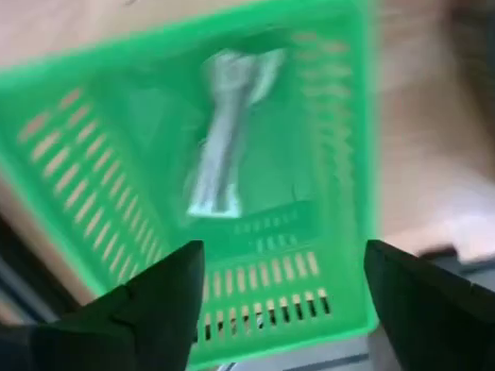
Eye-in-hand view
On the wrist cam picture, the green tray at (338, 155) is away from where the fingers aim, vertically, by 23 mm up.
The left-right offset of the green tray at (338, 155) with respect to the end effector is 23 mm right.
